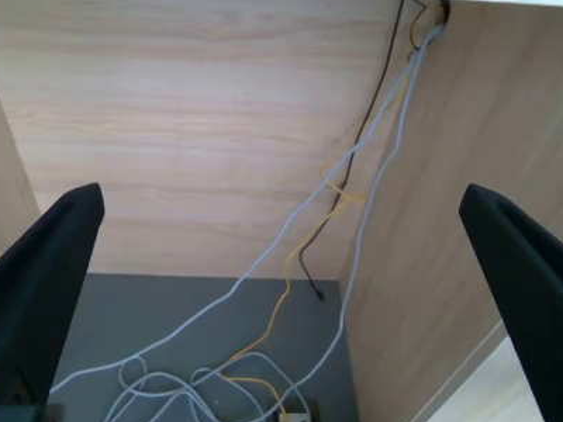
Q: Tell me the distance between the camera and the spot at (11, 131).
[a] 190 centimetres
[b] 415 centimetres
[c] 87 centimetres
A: [c]
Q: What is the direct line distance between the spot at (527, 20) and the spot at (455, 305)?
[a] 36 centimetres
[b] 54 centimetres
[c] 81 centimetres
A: [a]
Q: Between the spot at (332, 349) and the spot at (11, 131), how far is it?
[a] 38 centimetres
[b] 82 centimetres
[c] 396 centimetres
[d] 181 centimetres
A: [b]
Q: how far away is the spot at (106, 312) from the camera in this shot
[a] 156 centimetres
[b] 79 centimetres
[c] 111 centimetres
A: [c]
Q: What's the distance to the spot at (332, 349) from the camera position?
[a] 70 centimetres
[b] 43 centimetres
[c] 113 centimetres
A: [c]
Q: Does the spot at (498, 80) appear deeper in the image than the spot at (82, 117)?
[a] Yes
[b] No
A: [b]
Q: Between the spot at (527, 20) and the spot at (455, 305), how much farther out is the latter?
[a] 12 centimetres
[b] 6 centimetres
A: [a]
